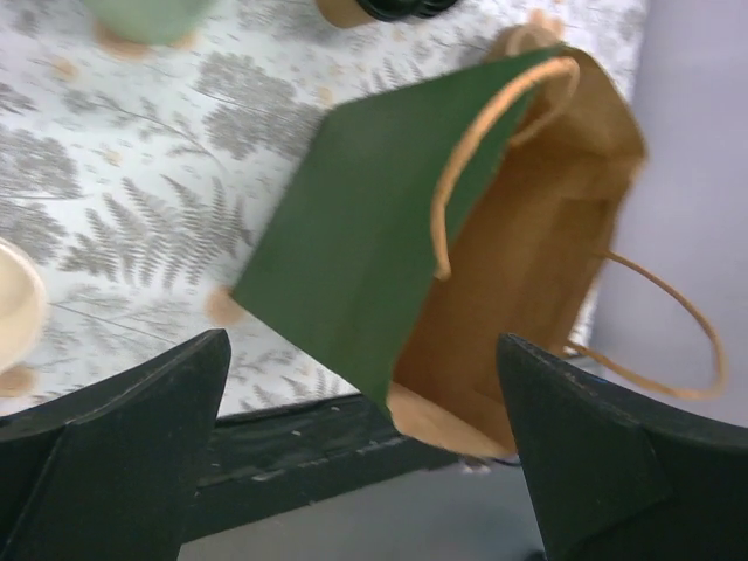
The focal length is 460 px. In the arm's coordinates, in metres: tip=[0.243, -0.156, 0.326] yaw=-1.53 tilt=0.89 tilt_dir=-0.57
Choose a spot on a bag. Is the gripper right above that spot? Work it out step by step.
Bag: at (339, 275)
Where the gripper would land: (162, 250)
Offset right in the picture ≈ 0.073 m
Offset up in the picture ≈ -0.004 m
Picture right, in the arm's axes = (cos(yaw), sin(yaw)) = (cos(-1.53), sin(-1.53)) = (0.041, -0.999)
Picture up, in the arm's axes = (-sin(yaw), cos(yaw)) = (0.999, 0.041)
Move = offset right × picture right + offset up × picture up = 0.073 × (0.041, -0.999) + (-0.004) × (0.999, 0.041) = (-0.001, -0.073) m
Goal = tip + move = (0.243, -0.156) + (-0.001, -0.073) = (0.242, -0.229) m
Distance to move = √((-0.001)² + (-0.073)²) = 0.073 m
Lined up (within 0.02 m)? 0.073 ≥ 0.02, so no
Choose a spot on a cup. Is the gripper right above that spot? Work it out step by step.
Cup: at (21, 285)
Where the gripper would land: (162, 250)
Offset right in the picture ≈ -0.102 m
Offset up in the picture ≈ -0.017 m
Picture right, in the arm's axes = (cos(yaw), sin(yaw)) = (cos(-1.53), sin(-1.53)) = (0.041, -0.999)
Picture up, in the arm's axes = (-sin(yaw), cos(yaw)) = (0.999, 0.041)
Move = offset right × picture right + offset up × picture up = -0.102 × (0.041, -0.999) + (-0.017) × (0.999, 0.041) = (-0.021, 0.101) m
Goal = tip + move = (0.243, -0.156) + (-0.021, 0.101) = (0.222, -0.055) m
Distance to move = √((-0.021)² + 0.101²) = 0.103 m
Lined up (within 0.02 m)? 0.103 ≥ 0.02, so no
